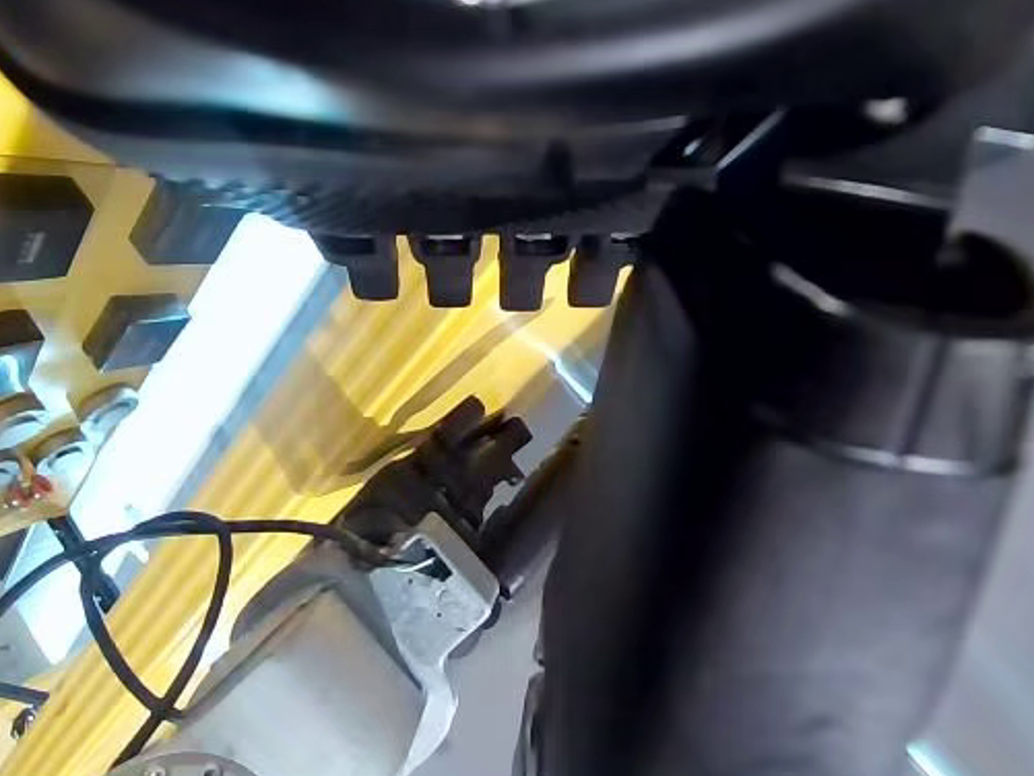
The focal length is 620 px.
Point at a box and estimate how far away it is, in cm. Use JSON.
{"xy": [17, 228], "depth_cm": 64.0}
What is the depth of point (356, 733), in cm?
21.7
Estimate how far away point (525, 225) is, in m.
0.07
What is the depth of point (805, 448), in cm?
4.7
